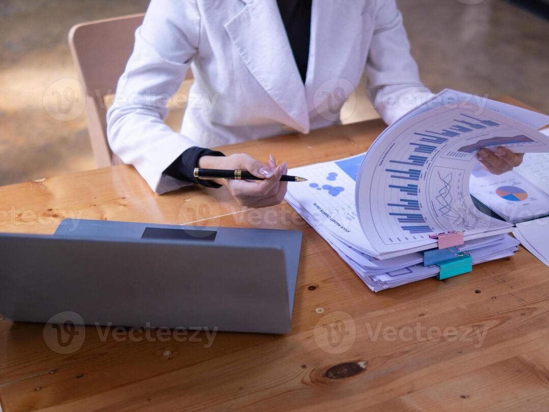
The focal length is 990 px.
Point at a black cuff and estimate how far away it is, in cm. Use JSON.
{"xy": [189, 165], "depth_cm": 124.5}
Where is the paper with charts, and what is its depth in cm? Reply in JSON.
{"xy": [415, 177], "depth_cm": 115.2}
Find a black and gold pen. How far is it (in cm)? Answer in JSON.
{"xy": [235, 174], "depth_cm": 119.4}
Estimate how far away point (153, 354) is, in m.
1.05
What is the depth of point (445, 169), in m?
1.17
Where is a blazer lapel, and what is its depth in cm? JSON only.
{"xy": [331, 48], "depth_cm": 144.9}
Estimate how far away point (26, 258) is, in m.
1.01
